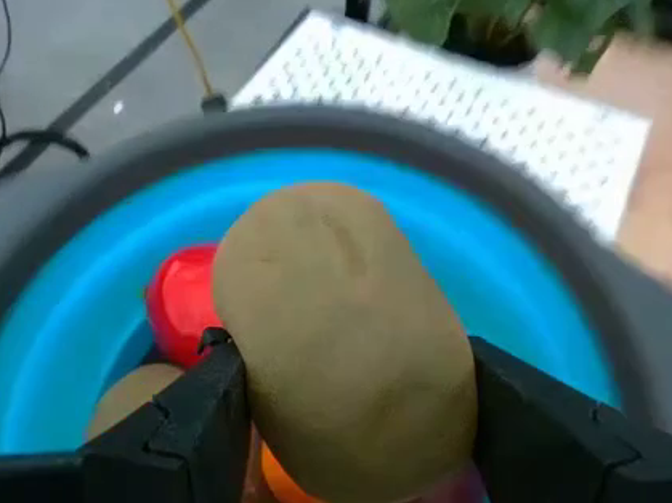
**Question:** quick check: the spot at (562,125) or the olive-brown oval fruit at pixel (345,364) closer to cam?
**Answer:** the olive-brown oval fruit at pixel (345,364)

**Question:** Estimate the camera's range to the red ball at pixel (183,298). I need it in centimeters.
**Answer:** 16.9 cm

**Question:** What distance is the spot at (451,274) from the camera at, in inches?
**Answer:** 7.6 in

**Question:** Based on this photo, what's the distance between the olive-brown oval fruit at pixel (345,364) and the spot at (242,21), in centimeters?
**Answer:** 204.9 cm

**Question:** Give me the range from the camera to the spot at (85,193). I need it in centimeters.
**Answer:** 16.8 cm

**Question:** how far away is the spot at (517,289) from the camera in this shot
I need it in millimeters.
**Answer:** 178 mm

